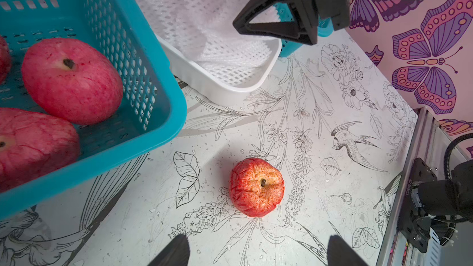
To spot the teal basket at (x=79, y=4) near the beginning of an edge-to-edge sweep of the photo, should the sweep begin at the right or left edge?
Left

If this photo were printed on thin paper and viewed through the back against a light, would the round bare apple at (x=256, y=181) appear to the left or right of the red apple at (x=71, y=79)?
Left

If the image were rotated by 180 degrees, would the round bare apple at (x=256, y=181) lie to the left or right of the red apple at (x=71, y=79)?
Left

